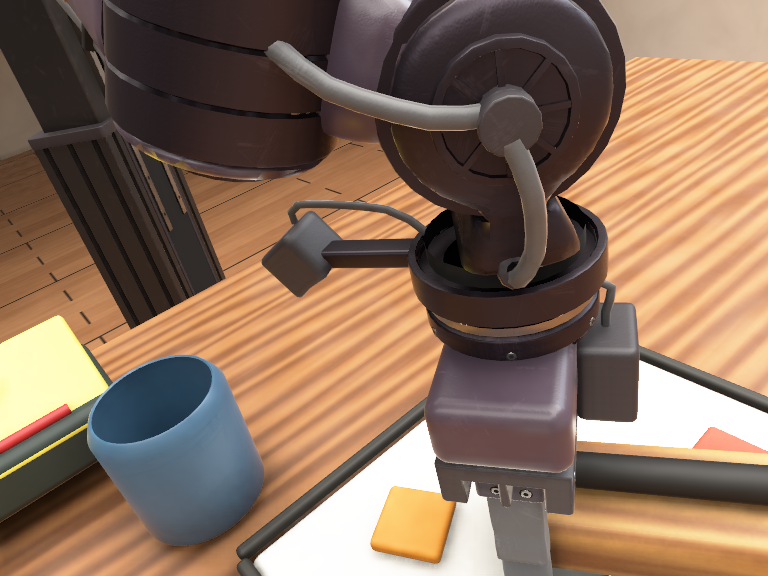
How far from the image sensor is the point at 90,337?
2149 mm

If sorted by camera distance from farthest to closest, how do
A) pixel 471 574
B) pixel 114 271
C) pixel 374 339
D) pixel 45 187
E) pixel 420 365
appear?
pixel 45 187 → pixel 114 271 → pixel 374 339 → pixel 420 365 → pixel 471 574

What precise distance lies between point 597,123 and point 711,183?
501 millimetres

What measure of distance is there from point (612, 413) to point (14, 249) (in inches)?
134.87

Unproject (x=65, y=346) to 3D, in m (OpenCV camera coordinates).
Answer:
(-0.219, 0.040, 0.410)

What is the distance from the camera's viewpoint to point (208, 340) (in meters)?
0.527

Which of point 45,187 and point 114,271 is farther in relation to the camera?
point 45,187

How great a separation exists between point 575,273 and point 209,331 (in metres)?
0.417

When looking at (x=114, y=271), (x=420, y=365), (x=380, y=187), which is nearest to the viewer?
(x=420, y=365)

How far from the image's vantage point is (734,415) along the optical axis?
1.101 feet

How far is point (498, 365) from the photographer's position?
20.3 centimetres

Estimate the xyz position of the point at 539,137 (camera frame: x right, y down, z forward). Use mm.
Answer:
(40, -39, 153)

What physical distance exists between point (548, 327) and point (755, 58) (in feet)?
11.250

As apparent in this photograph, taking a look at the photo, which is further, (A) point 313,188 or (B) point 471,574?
(A) point 313,188

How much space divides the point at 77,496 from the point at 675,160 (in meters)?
0.631

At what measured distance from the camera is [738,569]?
238 mm

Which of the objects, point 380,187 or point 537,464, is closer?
point 537,464

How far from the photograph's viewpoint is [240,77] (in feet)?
0.486

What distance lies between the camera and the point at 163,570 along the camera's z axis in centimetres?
34.0

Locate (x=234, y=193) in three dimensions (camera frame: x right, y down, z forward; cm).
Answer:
(-76.8, -48.6, 305.9)

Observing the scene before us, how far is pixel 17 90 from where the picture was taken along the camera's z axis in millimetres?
4592

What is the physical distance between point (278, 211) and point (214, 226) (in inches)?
12.01

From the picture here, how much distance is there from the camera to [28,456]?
362 millimetres
